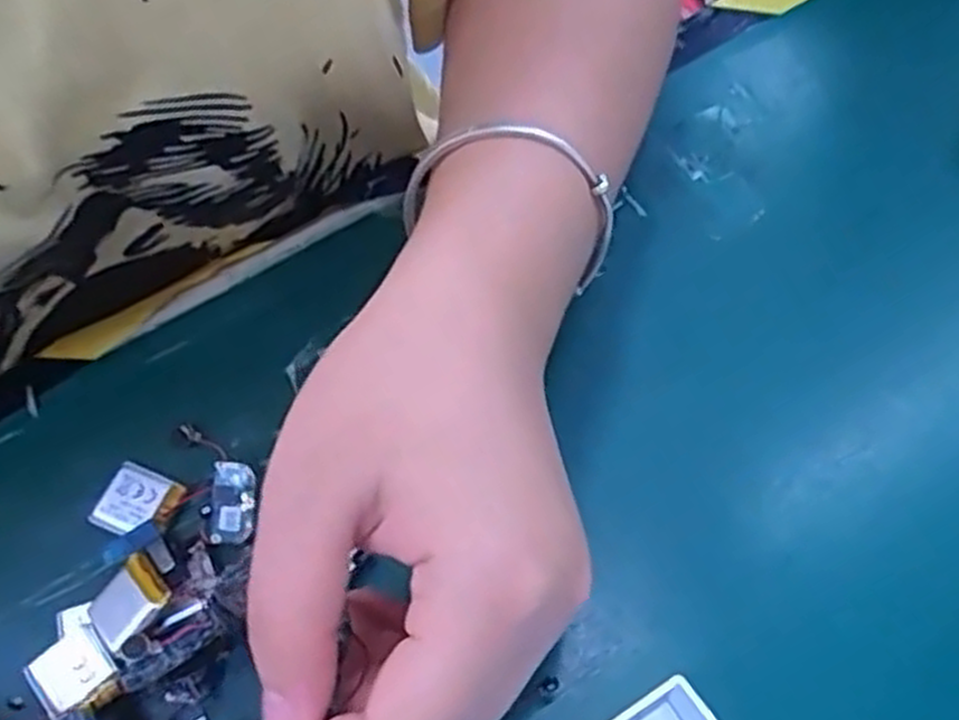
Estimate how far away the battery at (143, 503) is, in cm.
27.2
